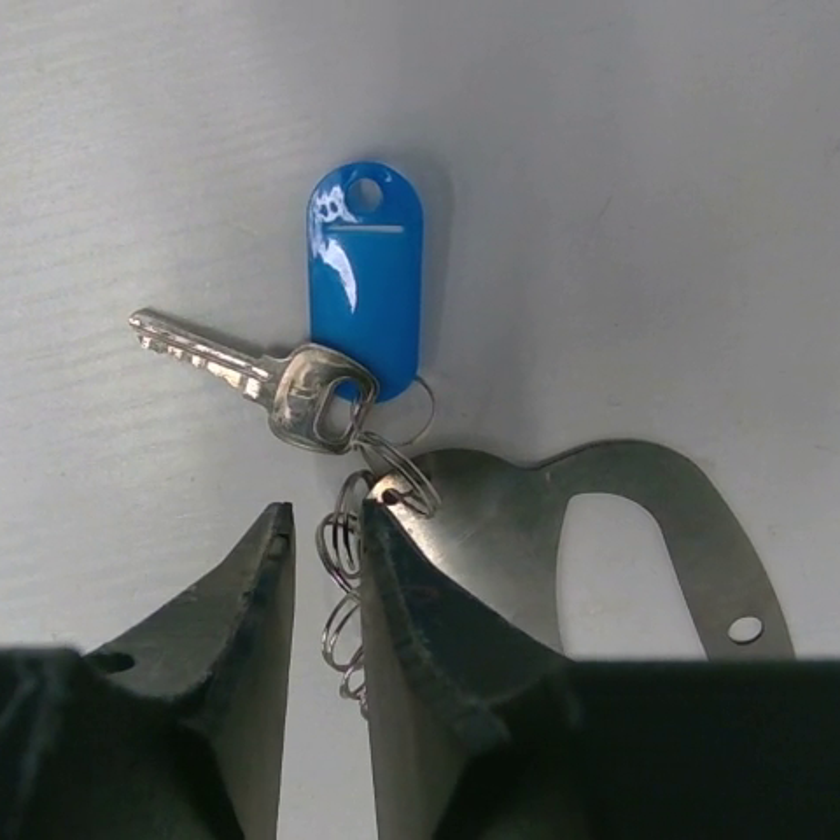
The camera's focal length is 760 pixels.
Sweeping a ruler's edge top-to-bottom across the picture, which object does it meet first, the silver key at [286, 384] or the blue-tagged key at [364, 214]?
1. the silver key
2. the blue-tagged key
2
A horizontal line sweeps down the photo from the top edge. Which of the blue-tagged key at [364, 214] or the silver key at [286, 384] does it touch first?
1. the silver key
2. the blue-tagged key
2
